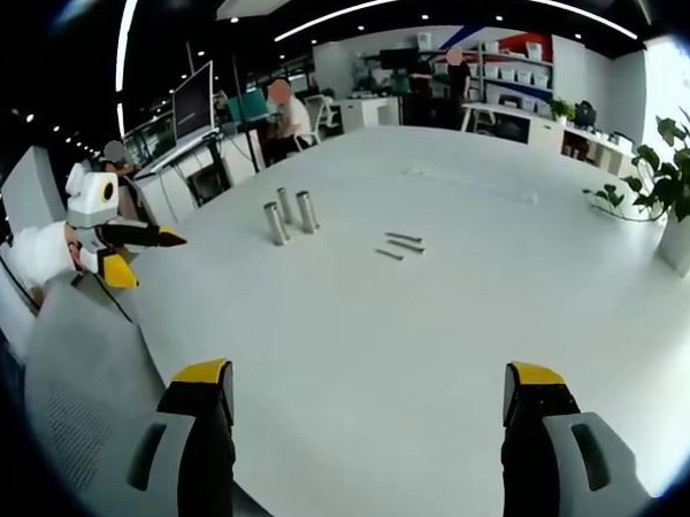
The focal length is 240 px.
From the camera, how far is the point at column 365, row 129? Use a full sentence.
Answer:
The estimated depth of the point at column 365, row 129 from the camera is 100.6 cm.
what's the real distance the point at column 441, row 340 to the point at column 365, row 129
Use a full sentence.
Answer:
Between the point at column 441, row 340 and the point at column 365, row 129, the distance is 104.3 cm.
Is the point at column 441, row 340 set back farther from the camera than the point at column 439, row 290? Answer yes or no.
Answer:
no
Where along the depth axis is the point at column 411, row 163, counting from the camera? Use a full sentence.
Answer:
The point at column 411, row 163 appears at a camera distance of 56.2 cm.
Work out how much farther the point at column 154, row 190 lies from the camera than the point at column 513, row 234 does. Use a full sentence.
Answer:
Taking the point at column 513, row 234 as the reference, the point at column 154, row 190 is farther away by 115.7 cm.
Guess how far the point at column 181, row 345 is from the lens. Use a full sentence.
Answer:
The z-distance from the camera to the point at column 181, row 345 is 23.5 cm.
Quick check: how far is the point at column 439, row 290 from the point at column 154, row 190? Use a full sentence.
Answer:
The point at column 439, row 290 and the point at column 154, row 190 are 210.3 cm apart.
